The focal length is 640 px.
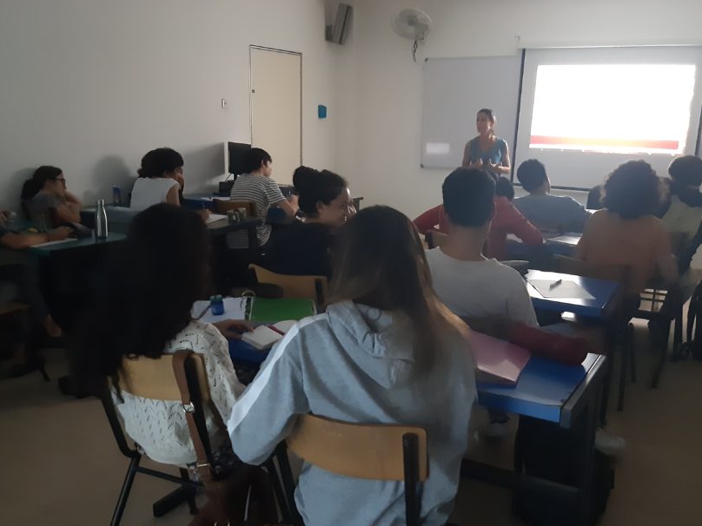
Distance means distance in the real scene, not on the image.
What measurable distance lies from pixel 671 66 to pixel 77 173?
5253mm

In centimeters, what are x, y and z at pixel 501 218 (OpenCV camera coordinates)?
(79, -23, 335)

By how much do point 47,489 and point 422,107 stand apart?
5.81 meters

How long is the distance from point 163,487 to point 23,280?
6.03ft

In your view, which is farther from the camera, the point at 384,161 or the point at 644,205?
the point at 384,161

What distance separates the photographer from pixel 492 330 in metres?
2.05

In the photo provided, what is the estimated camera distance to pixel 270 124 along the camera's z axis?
21.5ft

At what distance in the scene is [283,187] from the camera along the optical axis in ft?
19.8

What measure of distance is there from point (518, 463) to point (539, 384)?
0.76 m

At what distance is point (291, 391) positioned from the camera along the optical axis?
4.37 feet

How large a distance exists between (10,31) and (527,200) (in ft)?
11.5

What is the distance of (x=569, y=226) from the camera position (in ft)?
13.1

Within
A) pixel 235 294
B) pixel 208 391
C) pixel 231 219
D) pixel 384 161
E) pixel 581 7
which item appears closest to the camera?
pixel 208 391

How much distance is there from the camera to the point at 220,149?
19.6 ft

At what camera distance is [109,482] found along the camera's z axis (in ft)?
8.15

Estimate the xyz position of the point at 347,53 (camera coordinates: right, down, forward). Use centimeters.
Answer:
(-3, -243, 749)

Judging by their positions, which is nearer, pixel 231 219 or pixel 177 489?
pixel 177 489

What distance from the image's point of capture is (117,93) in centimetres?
494

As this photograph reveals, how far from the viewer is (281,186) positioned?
20.7ft

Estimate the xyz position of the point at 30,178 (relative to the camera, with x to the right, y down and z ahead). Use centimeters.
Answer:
(-217, -57, 440)

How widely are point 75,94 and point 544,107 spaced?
14.6 ft

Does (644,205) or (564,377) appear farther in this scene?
(644,205)

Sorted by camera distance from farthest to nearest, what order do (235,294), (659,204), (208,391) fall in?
(659,204), (235,294), (208,391)
